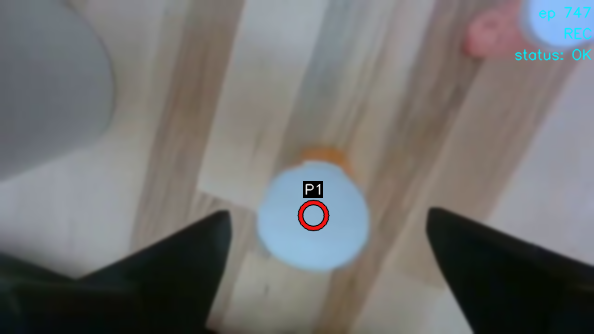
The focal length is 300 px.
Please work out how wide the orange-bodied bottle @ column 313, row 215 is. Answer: Approx. 0.042 meters.
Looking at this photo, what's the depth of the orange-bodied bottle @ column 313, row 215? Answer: Approx. 0.113 meters.
